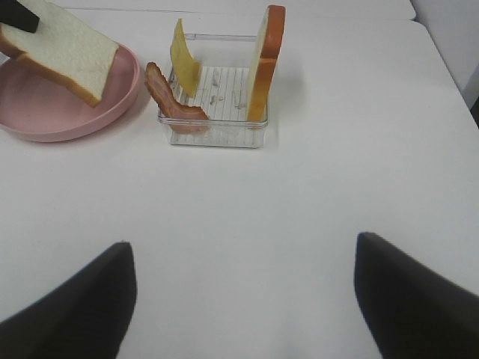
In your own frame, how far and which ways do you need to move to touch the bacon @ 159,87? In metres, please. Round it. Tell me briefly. Shift 0.09 m left, 0.00 m up and 0.34 m forward.
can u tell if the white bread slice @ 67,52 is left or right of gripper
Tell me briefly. Left, as far as I can tell.
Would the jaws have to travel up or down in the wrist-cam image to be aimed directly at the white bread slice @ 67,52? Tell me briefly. The answer is up.
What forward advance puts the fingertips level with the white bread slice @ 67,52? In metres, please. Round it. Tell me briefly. That'd be 0.38 m.
